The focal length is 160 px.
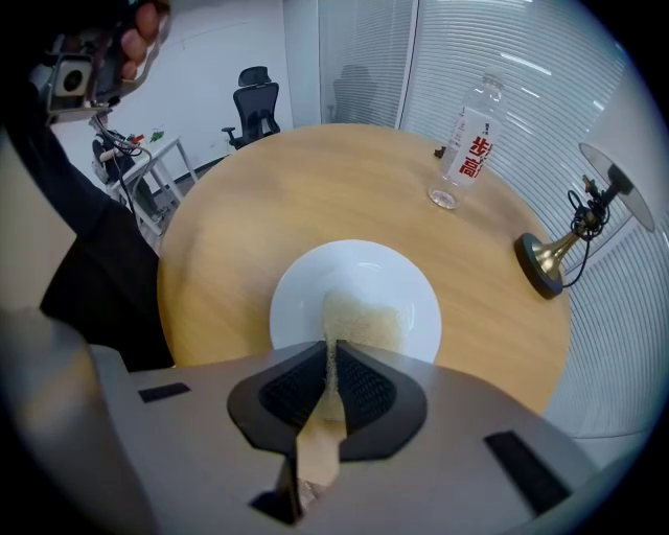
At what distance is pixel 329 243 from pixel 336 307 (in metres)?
0.07

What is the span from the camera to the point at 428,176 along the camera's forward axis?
296 millimetres

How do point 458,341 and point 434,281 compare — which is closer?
point 458,341

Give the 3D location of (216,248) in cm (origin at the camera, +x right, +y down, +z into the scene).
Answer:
(-16.2, -2.6, 18.8)

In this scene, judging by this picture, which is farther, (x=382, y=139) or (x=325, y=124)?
(x=325, y=124)

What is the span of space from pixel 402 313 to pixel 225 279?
0.20 meters

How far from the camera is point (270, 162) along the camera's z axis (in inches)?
12.68

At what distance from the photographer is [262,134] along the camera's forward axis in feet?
4.73

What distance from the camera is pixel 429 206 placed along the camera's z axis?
0.23 m

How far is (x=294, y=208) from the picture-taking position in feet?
0.74

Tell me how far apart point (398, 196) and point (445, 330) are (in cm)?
21.4

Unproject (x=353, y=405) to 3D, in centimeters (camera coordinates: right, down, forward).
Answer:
(1.2, 8.8, 8.0)

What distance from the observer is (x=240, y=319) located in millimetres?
140

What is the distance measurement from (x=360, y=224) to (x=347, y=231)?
2.3 centimetres

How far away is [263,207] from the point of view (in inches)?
9.00

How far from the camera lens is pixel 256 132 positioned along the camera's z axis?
139.8cm

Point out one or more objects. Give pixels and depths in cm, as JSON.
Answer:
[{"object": "table", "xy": [261, 199], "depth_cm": 24.1}]

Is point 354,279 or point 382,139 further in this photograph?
point 382,139
